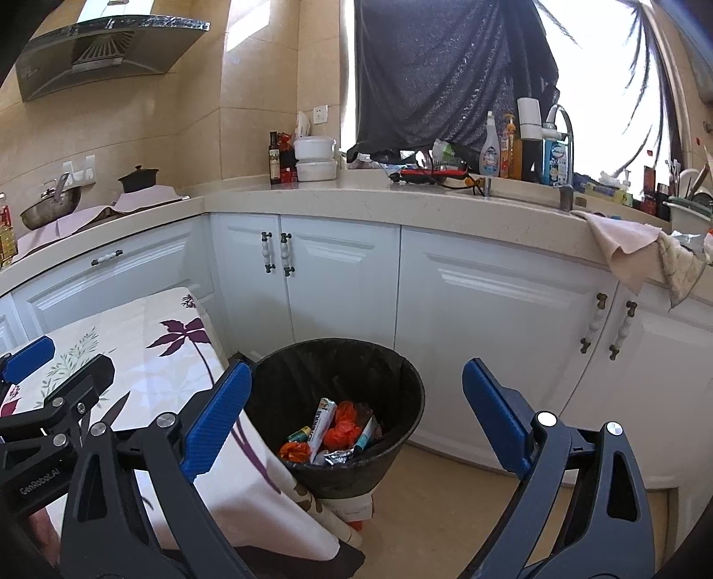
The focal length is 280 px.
What distance is the surface at (141, 249) from the camera at?
Answer: Maybe 0.678 m.
quick check: the surface at (538, 117) or the surface at (212, 411) closer to cam?
Answer: The surface at (212, 411), I think.
Quick one: depth of the surface at (480, 154)?
Answer: 0.854 m, roughly.
Give an estimate of the distance between the surface at (480, 154) and the surface at (212, 411).
Answer: roughly 1.062 m
The surface at (342, 171) or the surface at (229, 194): which one is farther away from the camera?
Answer: The surface at (342, 171) is further away.
Estimate the real-world distance between the surface at (342, 171) and the surface at (538, 117).
Answer: Roughly 0.836 m.
From where this photo was taken, how far away is the surface at (186, 204)?
Answer: It's about 0.773 m away.
